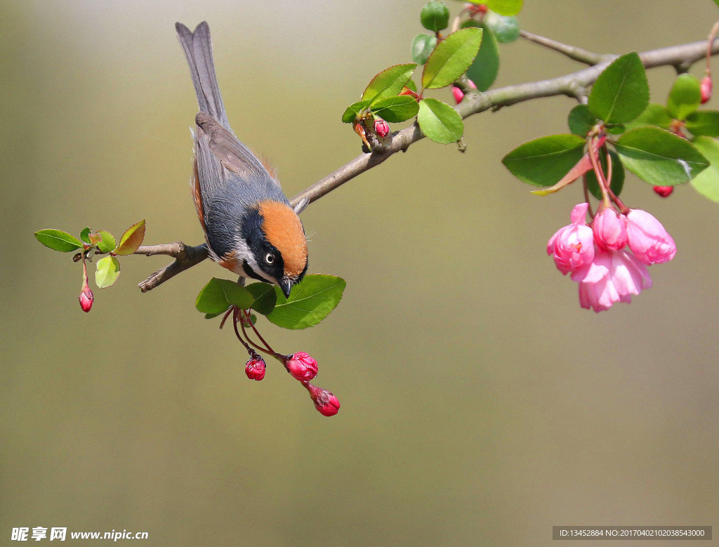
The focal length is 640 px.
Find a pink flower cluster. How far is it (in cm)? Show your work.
Pixel: (609, 253)
Edge pixels: (555, 262), (673, 242)
Apparent size = sqrt((673 - 555)^2 + (262 - 242)^2) = 120 px
True size ≈ 3.8 cm
Depth = focal length * true size / apparent size = 640 * 3.8 / 120 = 20.3 cm
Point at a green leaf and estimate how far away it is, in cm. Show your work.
Pixel: (660, 156)
Edge pixels: (616, 144), (706, 168)
Apparent size = sqrt((706 - 616)^2 + (168 - 144)^2) = 93 px
True size ≈ 2.9 cm
Depth = focal length * true size / apparent size = 640 * 2.9 / 93 = 20.0 cm
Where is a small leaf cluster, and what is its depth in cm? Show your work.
Pixel: (608, 122)
Edge pixels: (503, 159), (697, 103)
Apparent size = sqrt((697 - 503)^2 + (159 - 103)^2) = 202 px
True size ≈ 6.5 cm
Depth = focal length * true size / apparent size = 640 * 6.5 / 202 = 20.6 cm
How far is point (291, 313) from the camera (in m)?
0.214
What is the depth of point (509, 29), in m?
0.255
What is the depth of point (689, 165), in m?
0.198
